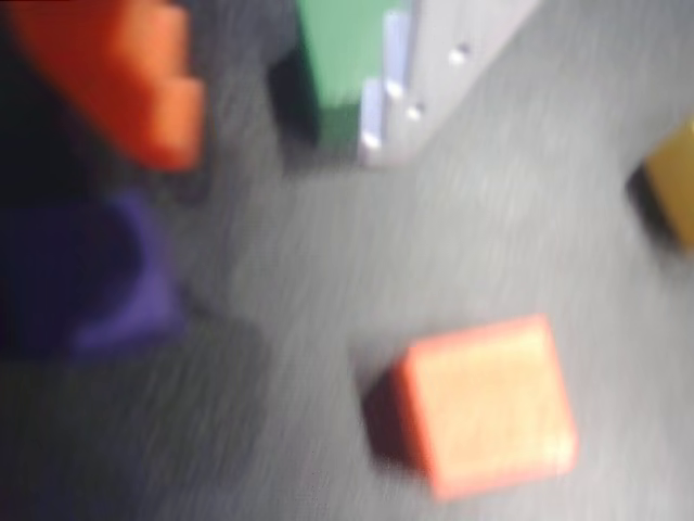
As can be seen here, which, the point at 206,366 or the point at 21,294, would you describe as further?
the point at 206,366

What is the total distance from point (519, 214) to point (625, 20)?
0.07 m

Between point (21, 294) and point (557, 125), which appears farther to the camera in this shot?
point (557, 125)

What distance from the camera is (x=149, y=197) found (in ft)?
0.60

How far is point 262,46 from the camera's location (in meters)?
0.20

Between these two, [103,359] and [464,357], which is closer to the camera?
[464,357]

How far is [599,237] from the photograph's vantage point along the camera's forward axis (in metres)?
0.19

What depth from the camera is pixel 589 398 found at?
182 millimetres

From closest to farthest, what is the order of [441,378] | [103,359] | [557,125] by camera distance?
[441,378] → [103,359] → [557,125]

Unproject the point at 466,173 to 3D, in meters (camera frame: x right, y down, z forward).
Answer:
(0.026, -0.023, 0.192)

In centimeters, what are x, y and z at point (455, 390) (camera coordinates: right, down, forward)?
(1.7, 2.7, 14.6)

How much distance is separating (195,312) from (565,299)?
0.10 m

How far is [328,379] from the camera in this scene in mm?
178

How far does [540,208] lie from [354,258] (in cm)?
5.2

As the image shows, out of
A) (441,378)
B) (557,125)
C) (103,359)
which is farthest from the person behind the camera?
(557,125)

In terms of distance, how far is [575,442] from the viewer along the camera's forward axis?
0.18 m

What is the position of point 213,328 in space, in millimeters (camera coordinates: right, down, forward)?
(-40, 18, 178)

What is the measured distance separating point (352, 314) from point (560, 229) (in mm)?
60

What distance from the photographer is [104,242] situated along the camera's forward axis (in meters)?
0.15

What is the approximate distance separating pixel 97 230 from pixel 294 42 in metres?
0.08

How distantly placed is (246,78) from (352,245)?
0.06 m

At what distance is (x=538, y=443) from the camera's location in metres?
0.14

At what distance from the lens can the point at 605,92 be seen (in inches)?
7.88
